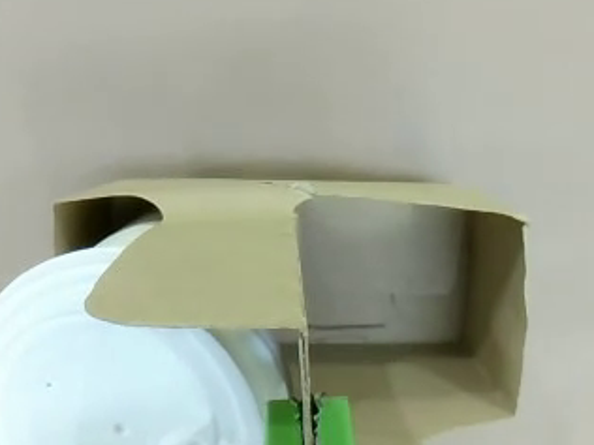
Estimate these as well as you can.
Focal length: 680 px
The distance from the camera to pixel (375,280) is thirty-eight centimetres.
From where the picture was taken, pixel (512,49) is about thirty-eight centimetres away.
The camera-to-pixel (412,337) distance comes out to thirty-nine centimetres.
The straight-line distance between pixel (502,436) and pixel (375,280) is thirteen centimetres.
